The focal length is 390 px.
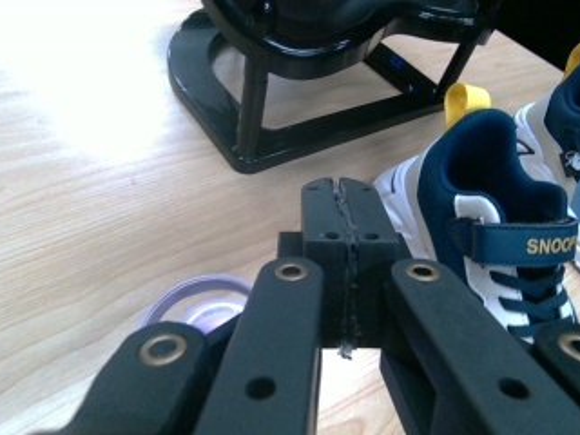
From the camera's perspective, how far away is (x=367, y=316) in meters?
0.085

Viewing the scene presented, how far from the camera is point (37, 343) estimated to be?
20.5 cm

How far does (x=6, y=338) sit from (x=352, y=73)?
386mm

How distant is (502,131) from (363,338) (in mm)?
205

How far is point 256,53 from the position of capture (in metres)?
0.234

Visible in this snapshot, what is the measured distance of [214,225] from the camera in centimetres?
27.2

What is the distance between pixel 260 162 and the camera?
307 millimetres

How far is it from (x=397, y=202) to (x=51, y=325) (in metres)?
0.221

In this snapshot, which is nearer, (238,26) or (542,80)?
(238,26)

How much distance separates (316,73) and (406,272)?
200mm

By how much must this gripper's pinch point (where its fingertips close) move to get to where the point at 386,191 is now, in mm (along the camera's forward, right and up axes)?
(177, 56, 21)

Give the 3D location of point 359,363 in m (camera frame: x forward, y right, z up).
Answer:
(0.228, 0.041, -0.085)

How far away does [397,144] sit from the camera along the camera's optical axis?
1.212 ft

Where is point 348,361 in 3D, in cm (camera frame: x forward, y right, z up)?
(22.7, 3.5, -8.4)

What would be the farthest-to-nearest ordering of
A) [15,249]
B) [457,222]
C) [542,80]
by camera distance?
[542,80] → [15,249] → [457,222]

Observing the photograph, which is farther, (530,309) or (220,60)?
(220,60)

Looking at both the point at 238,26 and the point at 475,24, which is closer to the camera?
the point at 238,26

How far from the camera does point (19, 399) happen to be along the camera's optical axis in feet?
0.619

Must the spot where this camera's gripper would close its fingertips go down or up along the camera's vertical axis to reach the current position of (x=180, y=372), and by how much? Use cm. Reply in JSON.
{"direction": "down", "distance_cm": 2.0}

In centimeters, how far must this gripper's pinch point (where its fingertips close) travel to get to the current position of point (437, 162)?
15.0

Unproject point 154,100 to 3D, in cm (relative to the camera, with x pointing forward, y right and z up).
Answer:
(34.5, -11.6, 10.1)

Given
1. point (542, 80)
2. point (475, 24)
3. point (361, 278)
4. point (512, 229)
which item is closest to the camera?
point (361, 278)

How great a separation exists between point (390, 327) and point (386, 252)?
16 mm

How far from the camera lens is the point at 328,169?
32.9cm

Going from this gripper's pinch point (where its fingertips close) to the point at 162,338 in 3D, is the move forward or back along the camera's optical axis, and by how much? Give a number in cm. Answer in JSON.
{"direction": "back", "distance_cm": 4.8}

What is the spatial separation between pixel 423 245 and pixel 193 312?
0.148 m

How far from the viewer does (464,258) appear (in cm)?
20.7
